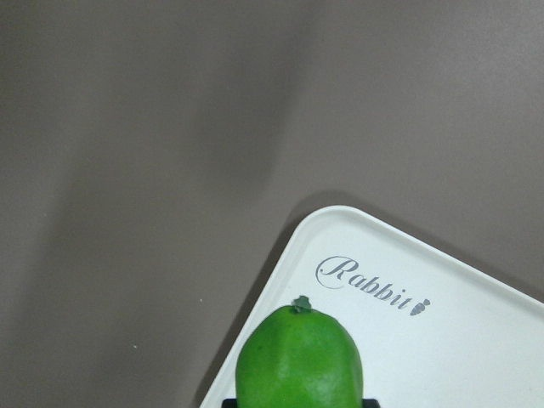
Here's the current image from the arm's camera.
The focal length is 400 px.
- How far off is the spot at pixel 329,367 from whoever took this picture? Reply in plain English.
- 13.0 centimeters from the camera.
- What's the camera depth reading for the spot at pixel 345,22? Reply in plain English.
- Roughly 27.2 centimeters.
- What is the depth value of the spot at pixel 316,236? Reply in plain English.
- About 29.1 centimeters.
- I need to know if the spot at pixel 332,264 is closer than 10 centimeters to the camera. (yes/no)
- No
- How far back from the lens is the spot at pixel 385,53? Reply in plain English.
- 27.5 centimeters.
- Guess how far the spot at pixel 223,96 is from the lens. Reply in plain English.
- Roughly 27.9 centimeters.
- Can you tell how far the spot at pixel 462,51 is from the camera? Reply in plain English.
- The depth is 27.5 centimeters.
